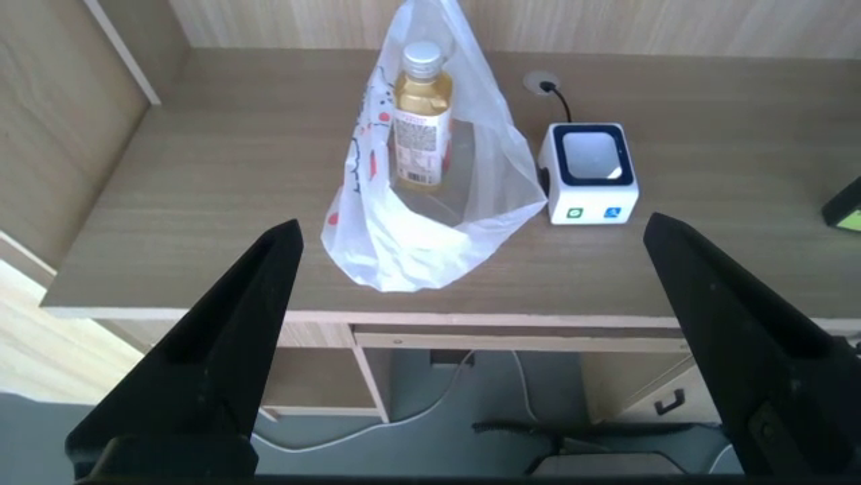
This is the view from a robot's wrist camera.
Measure the width of the cap from the image. In meters, please.
~0.038 m
Give an estimate of the distance between the bottle seen at (423,86) and the cap seen at (423,53). In meters, please.
~0.032 m
Depth of the bag from the viewer in meters?
~0.429 m
